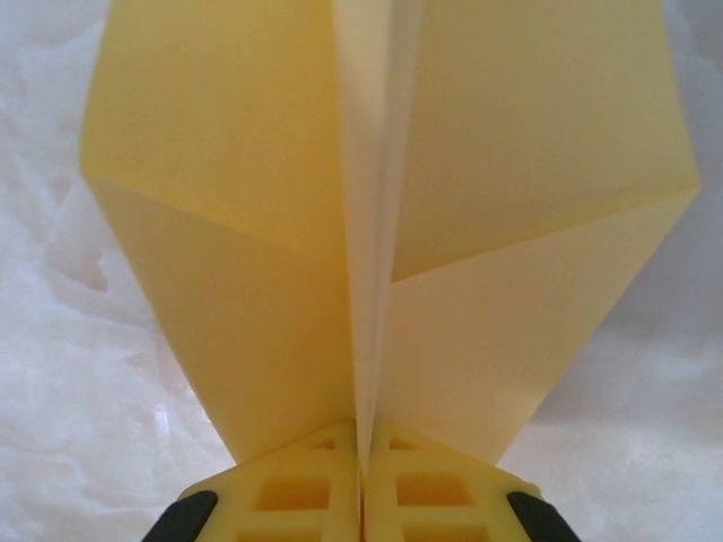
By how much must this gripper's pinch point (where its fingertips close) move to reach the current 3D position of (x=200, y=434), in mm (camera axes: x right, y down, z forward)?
(-40, 3, 13)

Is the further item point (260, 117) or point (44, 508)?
point (44, 508)

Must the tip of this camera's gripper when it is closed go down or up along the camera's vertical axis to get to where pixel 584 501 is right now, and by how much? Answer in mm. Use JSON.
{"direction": "down", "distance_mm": 18}

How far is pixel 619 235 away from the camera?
0.08 metres

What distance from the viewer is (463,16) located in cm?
7.3

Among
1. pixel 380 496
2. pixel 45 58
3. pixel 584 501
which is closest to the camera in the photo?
pixel 380 496

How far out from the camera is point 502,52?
0.07 metres

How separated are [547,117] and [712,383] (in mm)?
68

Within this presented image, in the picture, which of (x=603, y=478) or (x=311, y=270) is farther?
(x=603, y=478)

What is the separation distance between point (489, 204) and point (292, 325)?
4.1 centimetres

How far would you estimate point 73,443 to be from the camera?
110mm

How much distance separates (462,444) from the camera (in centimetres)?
9.4

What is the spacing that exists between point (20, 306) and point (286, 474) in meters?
0.08

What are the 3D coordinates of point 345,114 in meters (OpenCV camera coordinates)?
(-0.003, -0.028, 0.077)

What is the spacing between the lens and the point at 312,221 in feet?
0.26

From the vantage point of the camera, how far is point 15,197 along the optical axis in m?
0.09

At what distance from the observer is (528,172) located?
7.6cm

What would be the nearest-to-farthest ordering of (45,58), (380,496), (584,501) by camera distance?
(380,496) → (45,58) → (584,501)

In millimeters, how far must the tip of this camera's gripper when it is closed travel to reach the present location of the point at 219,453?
39

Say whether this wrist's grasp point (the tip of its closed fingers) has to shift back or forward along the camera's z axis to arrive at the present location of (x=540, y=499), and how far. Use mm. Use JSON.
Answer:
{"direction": "back", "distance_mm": 32}

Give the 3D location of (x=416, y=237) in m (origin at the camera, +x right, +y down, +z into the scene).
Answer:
(0.009, -0.007, 0.077)

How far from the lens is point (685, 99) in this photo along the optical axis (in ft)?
0.26

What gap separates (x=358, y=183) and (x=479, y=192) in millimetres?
21

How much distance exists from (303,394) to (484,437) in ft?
0.13

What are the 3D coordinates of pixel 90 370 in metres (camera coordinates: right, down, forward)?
(-0.064, 0.022, 0.104)

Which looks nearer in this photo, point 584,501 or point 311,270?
point 311,270

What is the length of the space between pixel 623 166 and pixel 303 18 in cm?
6.2
